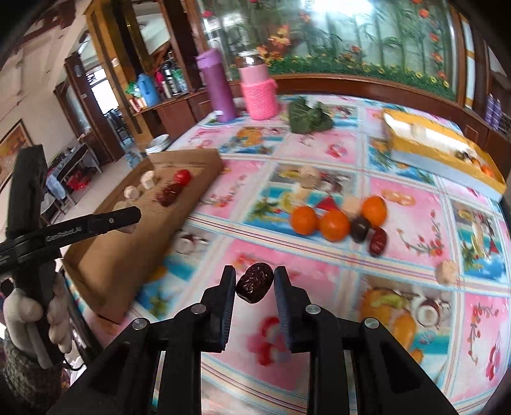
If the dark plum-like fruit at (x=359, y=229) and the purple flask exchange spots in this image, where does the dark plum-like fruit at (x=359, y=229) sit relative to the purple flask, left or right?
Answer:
left
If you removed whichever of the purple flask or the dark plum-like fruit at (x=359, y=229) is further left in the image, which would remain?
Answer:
the dark plum-like fruit
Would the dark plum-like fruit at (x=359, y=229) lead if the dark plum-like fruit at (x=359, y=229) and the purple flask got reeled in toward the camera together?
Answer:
yes
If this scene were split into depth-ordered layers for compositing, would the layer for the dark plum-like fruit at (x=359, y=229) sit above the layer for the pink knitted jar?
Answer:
yes
